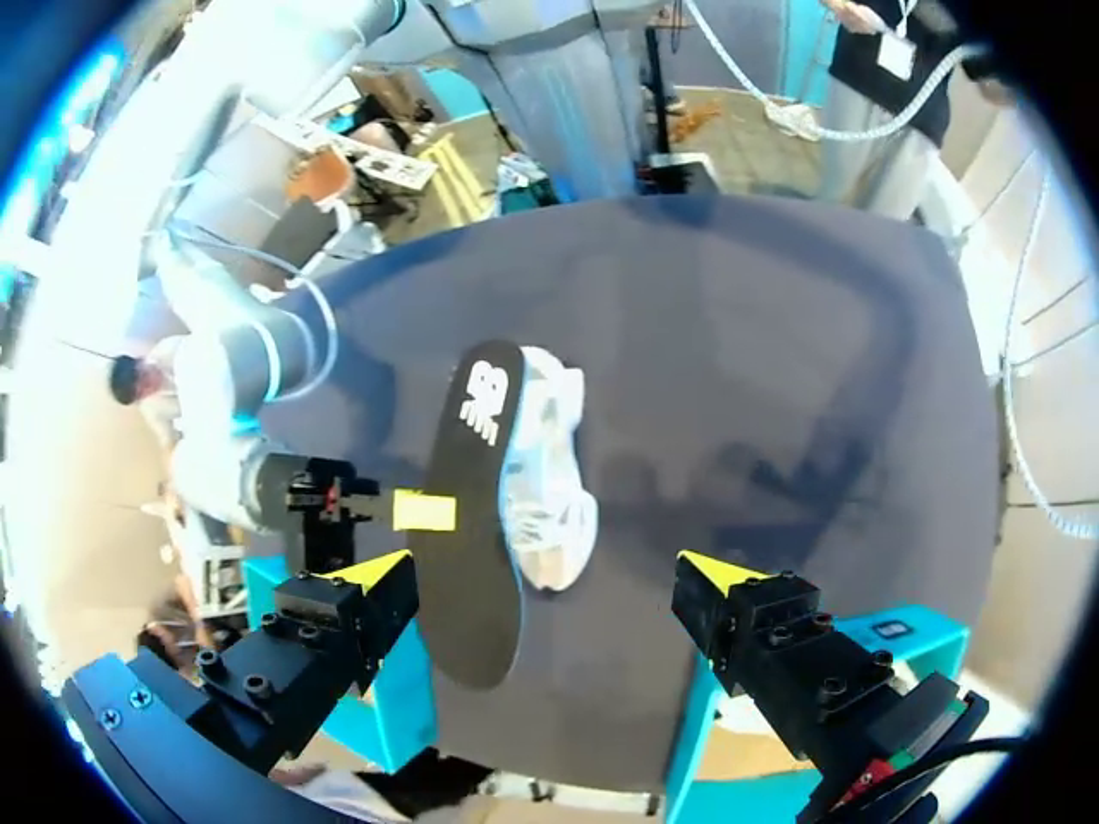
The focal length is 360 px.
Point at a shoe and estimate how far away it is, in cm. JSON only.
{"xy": [552, 515], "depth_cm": 36.3}
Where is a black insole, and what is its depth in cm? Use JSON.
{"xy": [471, 593], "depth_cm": 22.4}
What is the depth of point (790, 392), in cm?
39.1
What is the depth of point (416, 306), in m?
0.59
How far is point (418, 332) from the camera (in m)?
0.58
